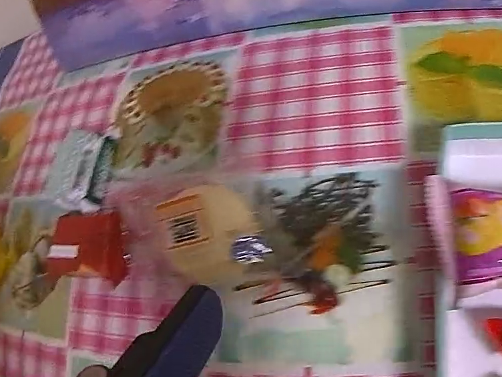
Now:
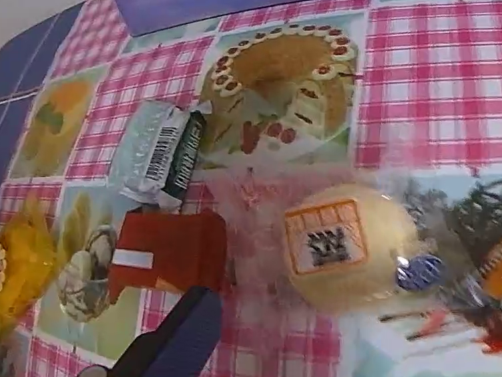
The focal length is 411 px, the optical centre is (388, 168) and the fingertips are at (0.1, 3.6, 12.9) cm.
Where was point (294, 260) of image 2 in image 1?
[162, 242]
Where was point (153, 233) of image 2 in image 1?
[77, 232]
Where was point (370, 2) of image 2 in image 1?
[244, 39]
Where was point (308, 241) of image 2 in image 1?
[170, 227]
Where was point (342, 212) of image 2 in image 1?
[192, 203]
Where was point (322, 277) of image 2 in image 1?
[182, 254]
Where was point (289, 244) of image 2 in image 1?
[159, 230]
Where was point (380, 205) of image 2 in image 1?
[225, 199]
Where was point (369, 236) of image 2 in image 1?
[211, 222]
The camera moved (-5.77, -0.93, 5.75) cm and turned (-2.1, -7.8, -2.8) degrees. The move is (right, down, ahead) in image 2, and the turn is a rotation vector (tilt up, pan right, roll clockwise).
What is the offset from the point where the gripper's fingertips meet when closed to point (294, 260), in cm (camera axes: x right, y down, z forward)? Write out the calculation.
Match in image 1: (162, 242)
Lens distortion: too large to triangulate
Depth by eye ≈ 15.1 cm
Right of the camera ≈ -3.6 cm
Down from the camera ≈ 3.5 cm
Offset = (right, down, depth) − fingertips = (-3.6, 3.5, 15.1) − (0.1, 3.6, 12.9) = (-3.7, -0.1, 2.2) cm
Is that point where the fingertips would close? no
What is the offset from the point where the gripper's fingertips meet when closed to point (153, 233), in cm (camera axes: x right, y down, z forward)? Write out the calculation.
Match in image 1: (77, 232)
Lens distortion: too large to triangulate
Depth by eye ≈ 18.6 cm
Right of the camera ≈ -12.1 cm
Down from the camera ≈ 3.4 cm
Offset = (right, down, depth) − fingertips = (-12.1, 3.4, 18.6) − (0.1, 3.6, 12.9) = (-12.2, -0.2, 5.7) cm
Is that point where the fingertips would close? no
